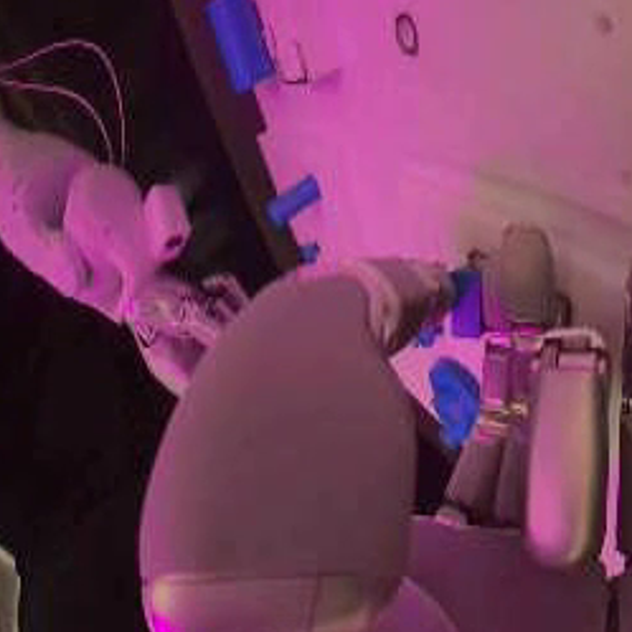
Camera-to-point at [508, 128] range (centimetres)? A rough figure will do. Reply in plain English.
The point at [508, 128] sits about 9 cm away.
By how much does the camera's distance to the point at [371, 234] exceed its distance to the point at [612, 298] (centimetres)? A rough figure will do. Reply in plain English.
Close to 14 cm.
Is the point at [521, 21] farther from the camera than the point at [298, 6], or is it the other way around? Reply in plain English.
The point at [298, 6] is further away.
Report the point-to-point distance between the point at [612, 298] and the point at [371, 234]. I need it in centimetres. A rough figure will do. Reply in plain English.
They're about 16 cm apart.
